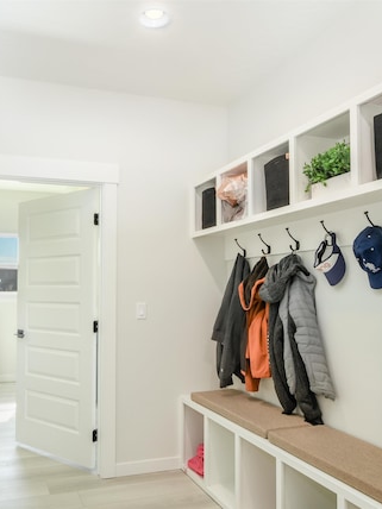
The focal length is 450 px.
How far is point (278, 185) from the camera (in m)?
2.37
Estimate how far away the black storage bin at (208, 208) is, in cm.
313.3
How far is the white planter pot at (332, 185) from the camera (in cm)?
197.4
